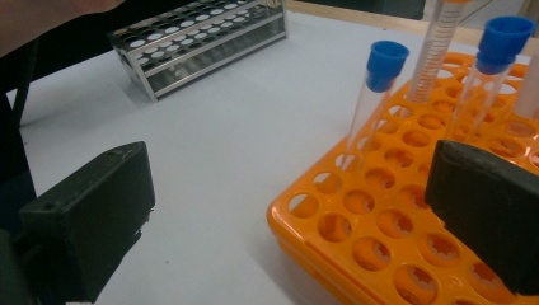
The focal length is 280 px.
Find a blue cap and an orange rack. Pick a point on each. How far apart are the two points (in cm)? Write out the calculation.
Blue cap: pixel (510, 28), depth ≈ 11.5 cm
Orange rack: pixel (357, 229), depth ≈ 14.7 cm
Difference in the image plane ≈ 10.7 cm
Depth difference = 14.7 - 11.5 = 3.2 cm
Total distance = √(difference in the image plane² + depth difference²) = √(10.7² + 3.2²) = 11.2 cm
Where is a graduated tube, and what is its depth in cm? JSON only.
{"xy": [415, 95], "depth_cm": 21.2}
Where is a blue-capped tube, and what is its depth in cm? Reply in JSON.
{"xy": [389, 54], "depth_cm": 12.5}
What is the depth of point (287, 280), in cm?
18.1
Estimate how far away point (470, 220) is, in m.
0.072
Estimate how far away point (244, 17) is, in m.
0.412
